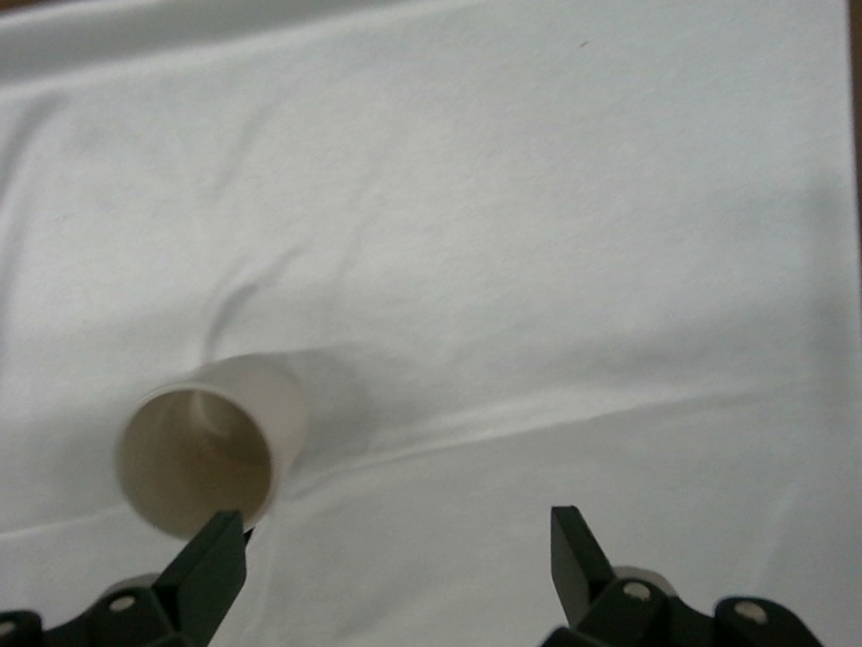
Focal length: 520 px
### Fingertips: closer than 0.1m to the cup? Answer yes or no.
No

